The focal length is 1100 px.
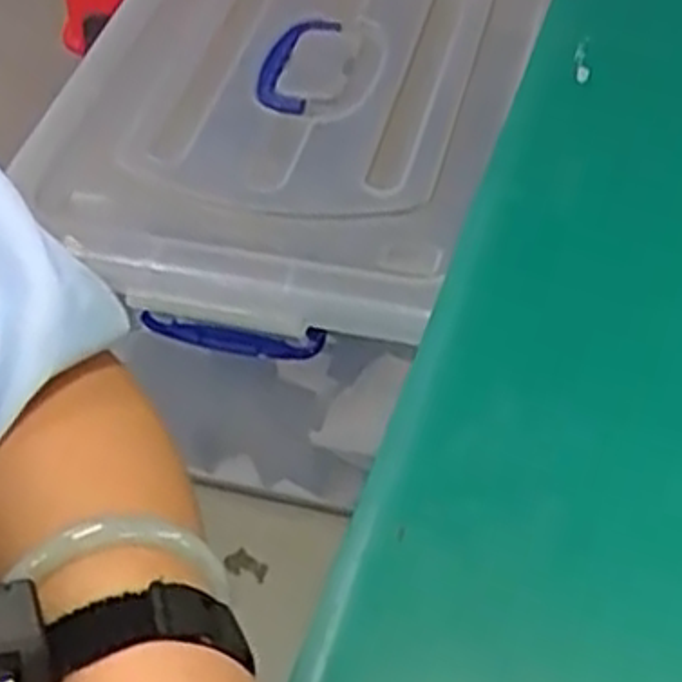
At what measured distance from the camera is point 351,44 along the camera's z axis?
113.6 cm

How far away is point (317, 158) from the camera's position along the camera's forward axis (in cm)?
102.5

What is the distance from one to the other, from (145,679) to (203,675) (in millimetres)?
13

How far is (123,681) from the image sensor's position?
0.258 meters

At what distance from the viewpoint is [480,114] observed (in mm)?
1219

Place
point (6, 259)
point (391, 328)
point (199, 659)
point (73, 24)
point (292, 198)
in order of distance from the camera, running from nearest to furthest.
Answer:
point (199, 659) → point (6, 259) → point (391, 328) → point (292, 198) → point (73, 24)

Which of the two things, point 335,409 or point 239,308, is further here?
point 335,409

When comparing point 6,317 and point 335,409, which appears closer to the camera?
point 6,317

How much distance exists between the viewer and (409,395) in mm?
385

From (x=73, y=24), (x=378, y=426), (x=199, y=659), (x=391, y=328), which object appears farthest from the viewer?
(x=73, y=24)

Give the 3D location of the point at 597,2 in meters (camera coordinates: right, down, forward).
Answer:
(0.248, -0.327, 1.068)

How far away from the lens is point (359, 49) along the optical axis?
113.4 centimetres

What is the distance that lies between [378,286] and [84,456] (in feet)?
1.948

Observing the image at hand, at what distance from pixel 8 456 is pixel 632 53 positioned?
928 millimetres

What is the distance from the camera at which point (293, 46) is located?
1135mm

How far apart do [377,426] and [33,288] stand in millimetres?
781

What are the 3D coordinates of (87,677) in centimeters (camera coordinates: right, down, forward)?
(-6.0, 8.0, 26.2)

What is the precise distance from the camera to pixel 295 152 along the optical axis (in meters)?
1.046

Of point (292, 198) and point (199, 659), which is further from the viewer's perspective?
point (292, 198)

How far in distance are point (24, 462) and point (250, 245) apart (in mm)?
651

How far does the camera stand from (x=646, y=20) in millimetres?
1044

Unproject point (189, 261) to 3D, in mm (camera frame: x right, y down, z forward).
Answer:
(-132, -69, 953)
